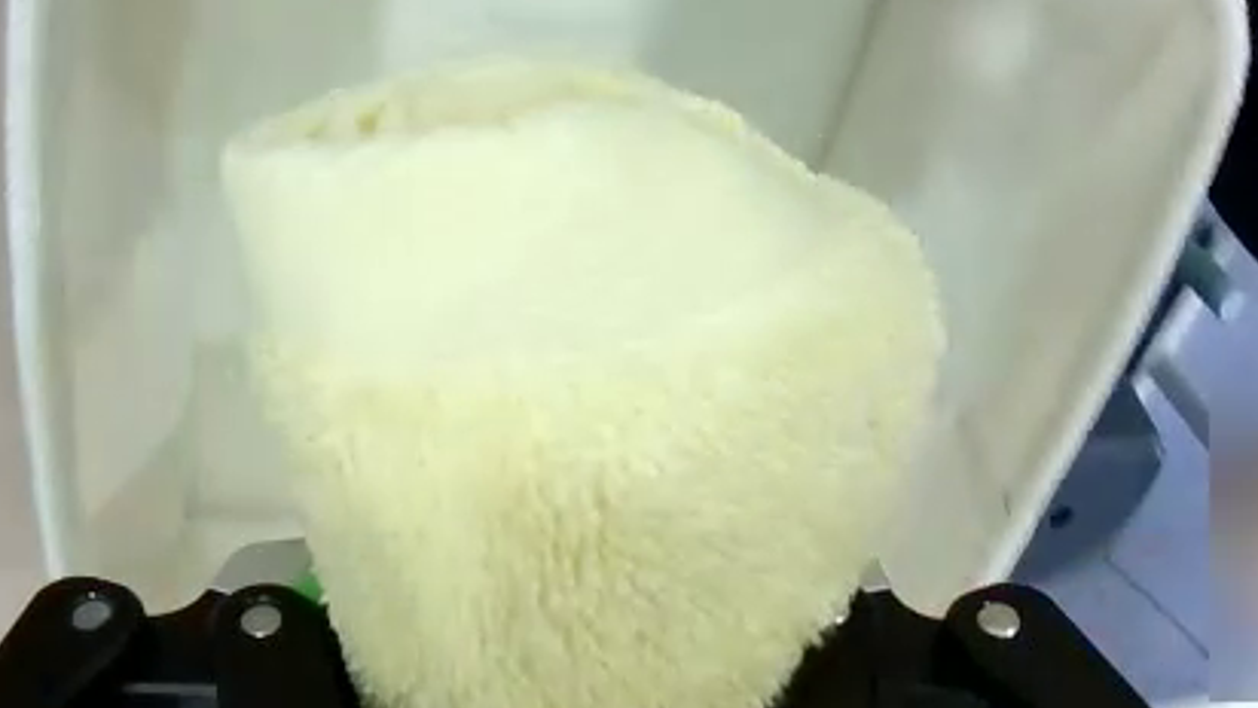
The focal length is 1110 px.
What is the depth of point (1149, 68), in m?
0.217
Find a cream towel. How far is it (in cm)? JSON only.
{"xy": [596, 361], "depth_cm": 8.7}
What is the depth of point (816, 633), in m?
0.103
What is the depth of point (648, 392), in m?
0.087
